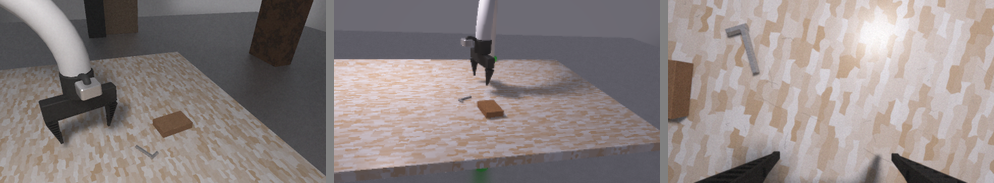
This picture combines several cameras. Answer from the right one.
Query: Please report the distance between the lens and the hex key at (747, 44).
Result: Approximately 0.165 meters
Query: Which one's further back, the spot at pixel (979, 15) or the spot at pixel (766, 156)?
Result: The spot at pixel (979, 15)
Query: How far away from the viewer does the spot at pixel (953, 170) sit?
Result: Approximately 0.172 meters
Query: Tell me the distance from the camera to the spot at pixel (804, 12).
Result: Approximately 0.170 meters
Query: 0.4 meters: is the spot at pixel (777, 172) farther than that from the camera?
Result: No
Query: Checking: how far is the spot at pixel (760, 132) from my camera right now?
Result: Approximately 0.175 meters
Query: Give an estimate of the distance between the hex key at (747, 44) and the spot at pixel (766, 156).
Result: Approximately 0.120 meters
